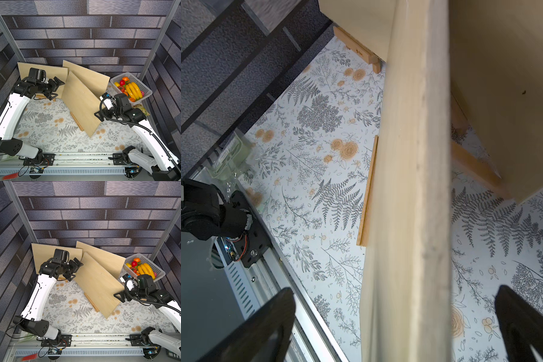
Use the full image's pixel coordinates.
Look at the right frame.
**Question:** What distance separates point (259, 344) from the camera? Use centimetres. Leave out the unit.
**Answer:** 8.0

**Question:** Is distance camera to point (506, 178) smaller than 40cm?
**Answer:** yes

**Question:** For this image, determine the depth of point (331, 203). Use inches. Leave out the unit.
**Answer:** 17.6

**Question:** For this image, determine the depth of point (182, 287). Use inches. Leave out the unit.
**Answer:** 21.3

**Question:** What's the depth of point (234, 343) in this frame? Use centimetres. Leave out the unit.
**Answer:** 7.2

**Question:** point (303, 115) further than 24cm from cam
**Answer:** yes

